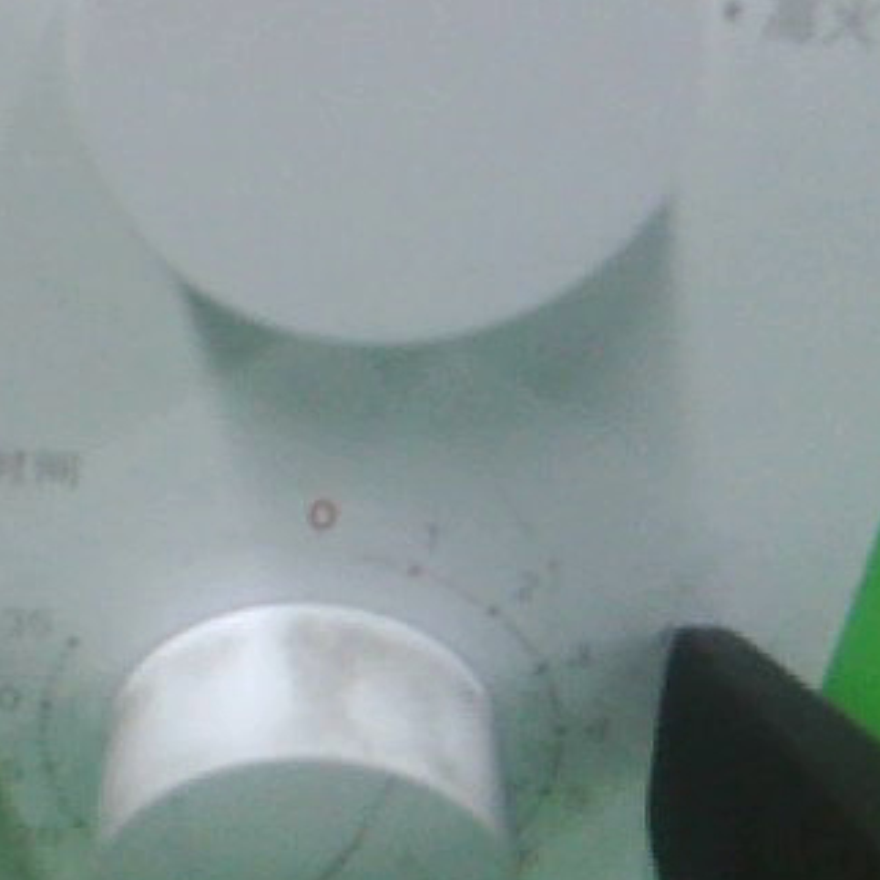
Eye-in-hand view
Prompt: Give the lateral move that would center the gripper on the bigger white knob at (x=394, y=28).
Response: 5 mm to the right.

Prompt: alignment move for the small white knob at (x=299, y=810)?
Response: 0 mm to the left, 1 mm down.

